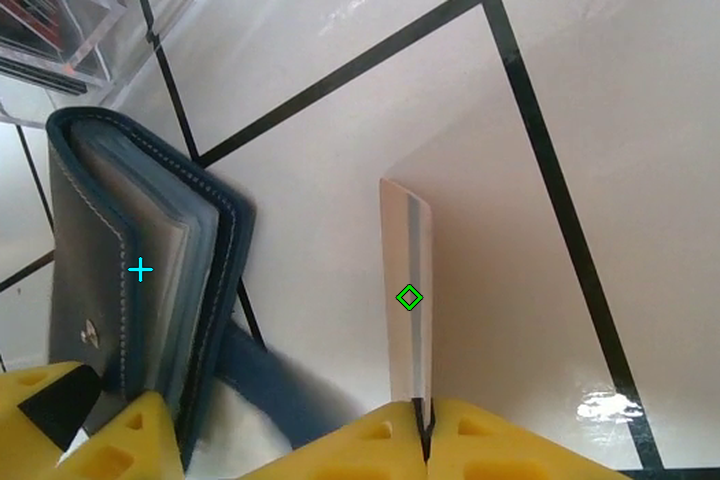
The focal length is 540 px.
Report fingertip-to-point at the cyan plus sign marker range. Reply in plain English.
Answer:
The fingertips are 91 mm from the point at the cyan plus sign marker.
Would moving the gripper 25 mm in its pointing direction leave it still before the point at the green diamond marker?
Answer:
yep
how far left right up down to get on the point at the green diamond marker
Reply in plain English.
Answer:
The move is 4 mm to the left and 4 mm up.
